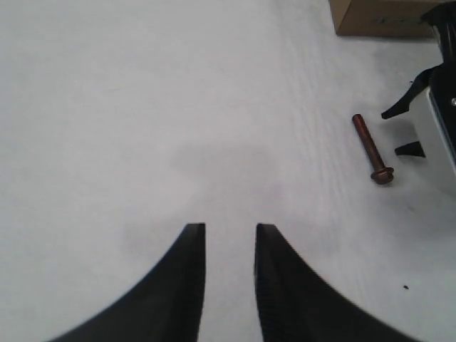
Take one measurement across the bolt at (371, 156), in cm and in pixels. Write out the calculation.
Real size: about 6.6 cm
Opposite edges: (354, 127), (387, 182)
Size in pixels = sqrt((387 - 354)^2 + (182 - 127)^2) = 64 px
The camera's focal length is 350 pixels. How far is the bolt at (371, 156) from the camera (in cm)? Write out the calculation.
Distance = focal length * real size / size in pixels = 350 * 6.6 / 64 = 36.1 cm
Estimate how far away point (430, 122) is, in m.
0.23
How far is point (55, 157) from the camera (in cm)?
33.5
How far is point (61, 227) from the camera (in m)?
0.30
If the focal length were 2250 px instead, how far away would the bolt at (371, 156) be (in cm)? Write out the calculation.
Distance = focal length * real size / size in pixels = 2250 * 6.6 / 64 = 232.0 cm
